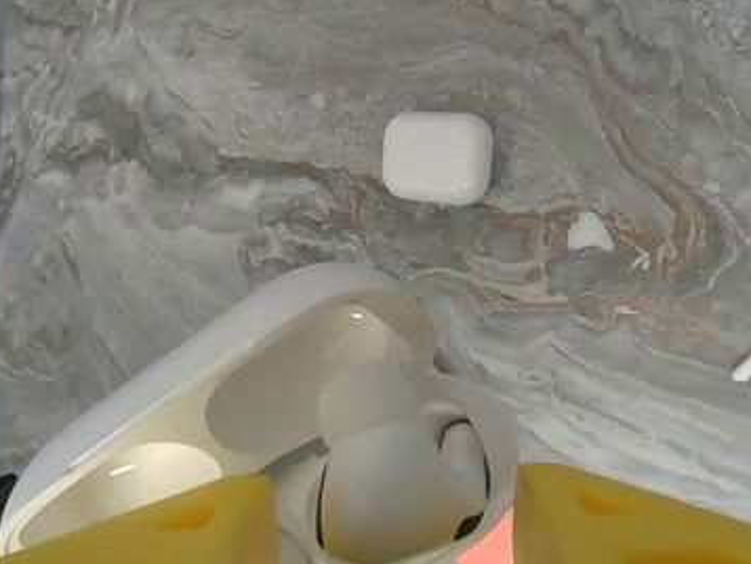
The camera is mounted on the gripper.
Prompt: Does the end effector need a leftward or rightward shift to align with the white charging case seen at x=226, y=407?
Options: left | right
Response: left

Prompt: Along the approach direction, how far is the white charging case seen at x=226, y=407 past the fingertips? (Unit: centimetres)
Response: 0.7 cm.

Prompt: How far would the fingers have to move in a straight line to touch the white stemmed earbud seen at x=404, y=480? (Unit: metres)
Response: 0.003 m.

